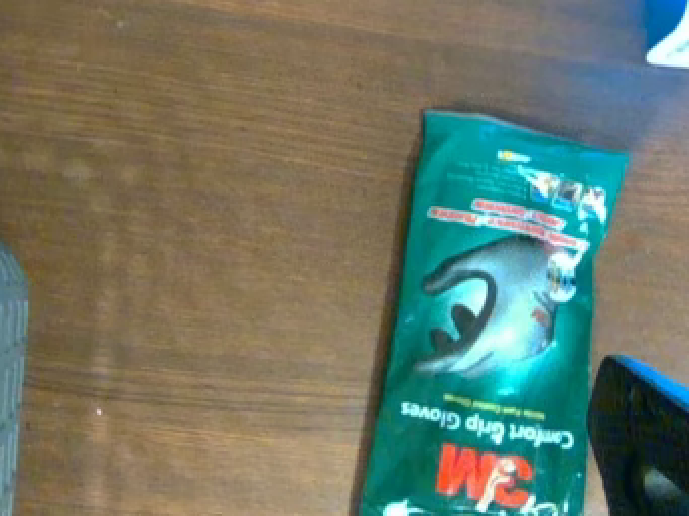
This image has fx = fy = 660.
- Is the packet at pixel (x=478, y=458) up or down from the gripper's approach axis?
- down
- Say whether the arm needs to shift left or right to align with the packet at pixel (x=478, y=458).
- right
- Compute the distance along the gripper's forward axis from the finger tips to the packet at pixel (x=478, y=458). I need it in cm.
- approx. 21.6 centimeters
